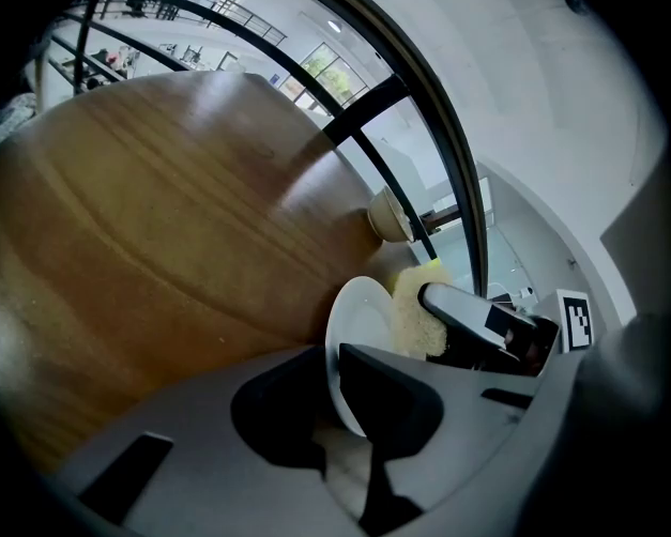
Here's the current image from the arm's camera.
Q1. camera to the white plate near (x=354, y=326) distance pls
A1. 14.3 cm.

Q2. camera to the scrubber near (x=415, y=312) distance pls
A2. 13.9 cm.

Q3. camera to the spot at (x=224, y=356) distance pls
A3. 6.4 cm.

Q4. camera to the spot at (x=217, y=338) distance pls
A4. 6.5 cm.

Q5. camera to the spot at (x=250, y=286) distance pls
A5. 8.8 cm.

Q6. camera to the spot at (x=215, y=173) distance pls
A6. 8.6 cm.

